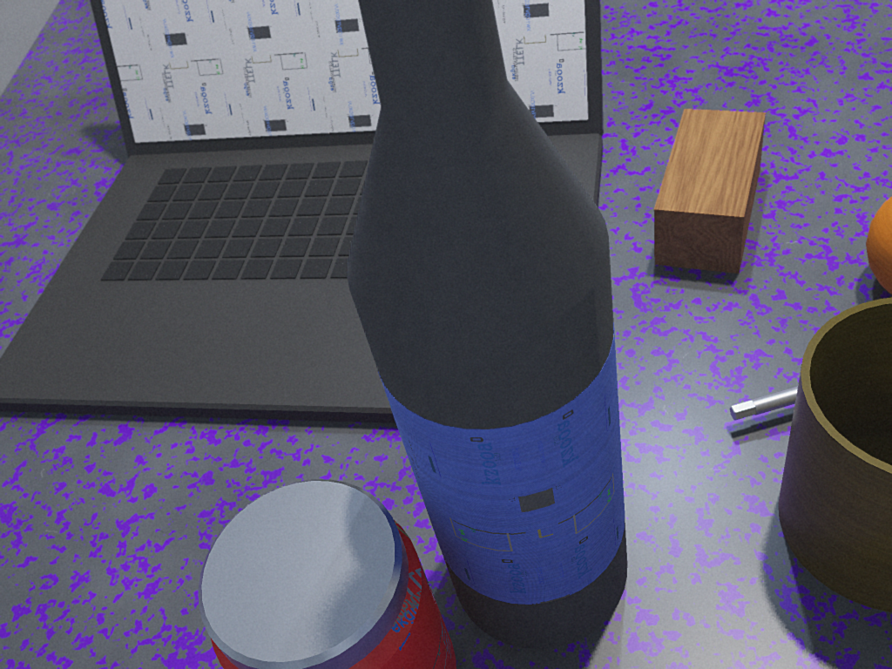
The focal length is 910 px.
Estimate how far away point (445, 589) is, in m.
0.395
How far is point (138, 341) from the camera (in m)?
0.520
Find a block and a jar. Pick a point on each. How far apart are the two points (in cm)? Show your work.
Block: at (709, 190), depth ≈ 48.1 cm
Jar: at (320, 586), depth ≈ 29.4 cm
Difference in the image plane ≈ 24.0 cm
Depth difference = 48.1 - 29.4 = 18.7 cm
Straight-line distance = √(difference in the image plane² + depth difference²) = √(24.0² + 18.7²) = 30.4 cm
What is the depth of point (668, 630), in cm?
36.5
